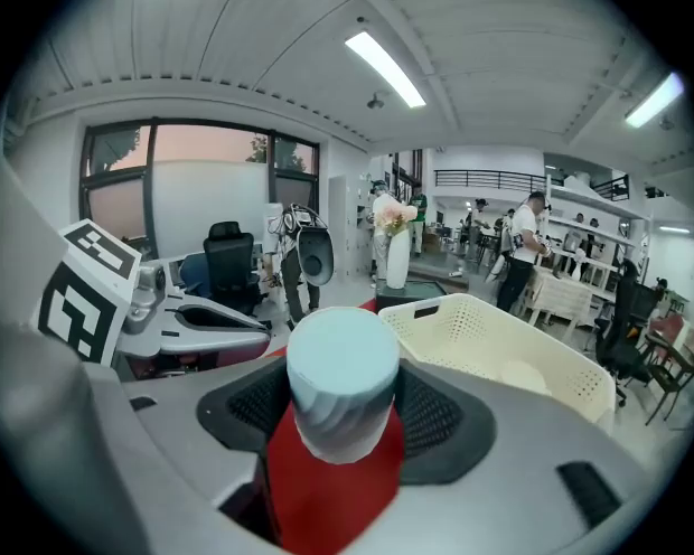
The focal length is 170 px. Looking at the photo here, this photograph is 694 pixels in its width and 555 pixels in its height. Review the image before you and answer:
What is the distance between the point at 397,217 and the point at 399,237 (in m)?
0.067

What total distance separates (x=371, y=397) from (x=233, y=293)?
1.824 metres

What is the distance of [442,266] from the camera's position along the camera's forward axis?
127.96 inches

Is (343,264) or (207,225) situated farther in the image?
(343,264)

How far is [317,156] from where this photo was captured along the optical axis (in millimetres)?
2744

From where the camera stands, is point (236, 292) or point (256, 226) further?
point (256, 226)

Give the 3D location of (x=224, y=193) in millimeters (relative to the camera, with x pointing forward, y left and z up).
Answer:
(1894, 1693, 1173)

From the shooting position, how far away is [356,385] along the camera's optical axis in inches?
2.32

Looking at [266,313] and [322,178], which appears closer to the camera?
[266,313]

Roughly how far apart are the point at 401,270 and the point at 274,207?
1.934 meters

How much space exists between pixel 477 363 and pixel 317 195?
10.818 ft

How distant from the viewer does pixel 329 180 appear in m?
2.709

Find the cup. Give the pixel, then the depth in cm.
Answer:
[343, 386], 5.8 cm

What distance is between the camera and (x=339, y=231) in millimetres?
2815

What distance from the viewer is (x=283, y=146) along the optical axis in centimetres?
230.1

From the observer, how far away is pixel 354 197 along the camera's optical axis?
2698mm

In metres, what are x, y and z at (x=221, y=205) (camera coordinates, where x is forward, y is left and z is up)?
(1.906, 1.730, 0.996)

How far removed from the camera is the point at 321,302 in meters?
2.282
